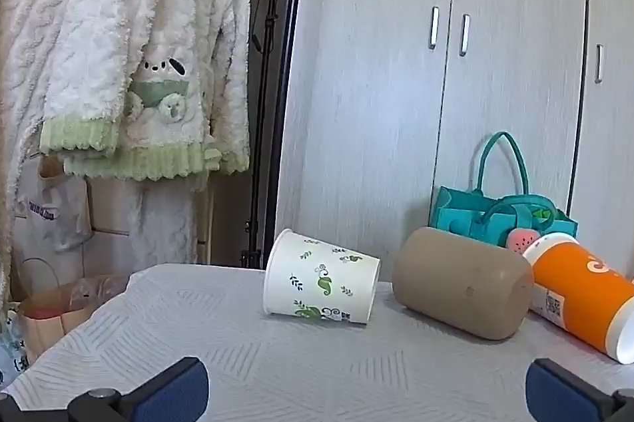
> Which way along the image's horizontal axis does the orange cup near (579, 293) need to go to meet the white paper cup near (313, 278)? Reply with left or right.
left
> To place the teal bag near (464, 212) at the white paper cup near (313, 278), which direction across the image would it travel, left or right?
left
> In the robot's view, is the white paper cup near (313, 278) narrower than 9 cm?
yes
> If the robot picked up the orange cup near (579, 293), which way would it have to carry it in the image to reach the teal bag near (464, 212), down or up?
up
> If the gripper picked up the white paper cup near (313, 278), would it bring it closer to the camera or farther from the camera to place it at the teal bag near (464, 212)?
farther
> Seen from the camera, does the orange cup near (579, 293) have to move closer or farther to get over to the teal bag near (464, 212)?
farther
